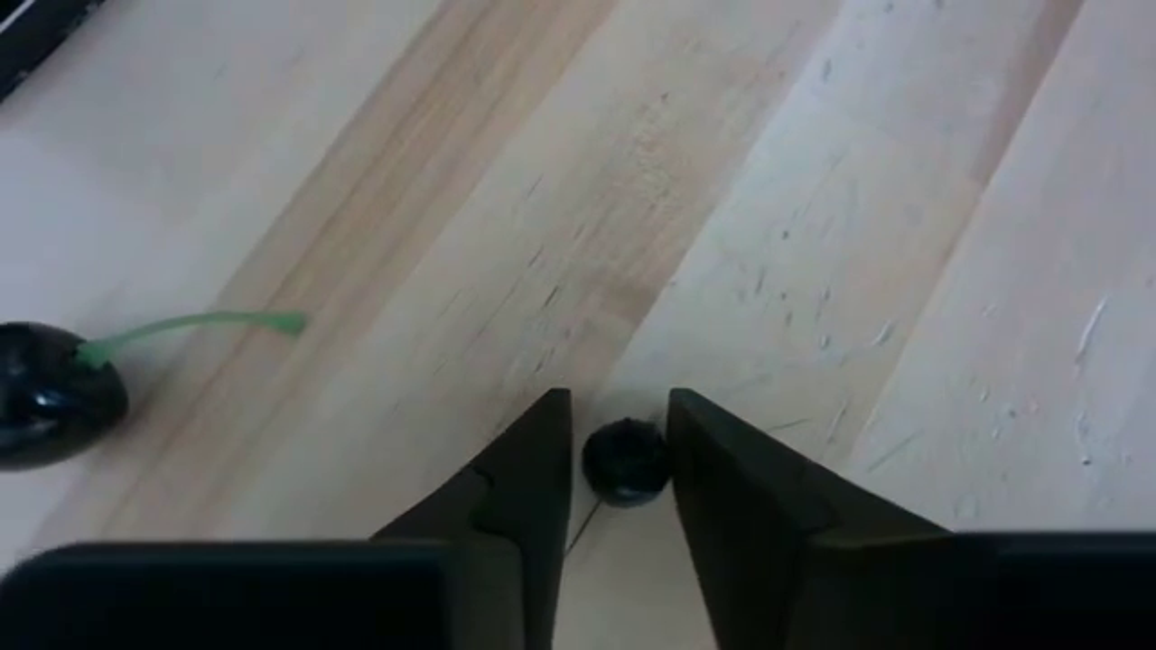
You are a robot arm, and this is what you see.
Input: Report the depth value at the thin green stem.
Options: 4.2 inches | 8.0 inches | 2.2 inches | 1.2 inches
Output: 4.2 inches
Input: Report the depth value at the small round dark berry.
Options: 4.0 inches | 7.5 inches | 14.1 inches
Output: 4.0 inches
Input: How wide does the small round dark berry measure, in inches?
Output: 0.6 inches
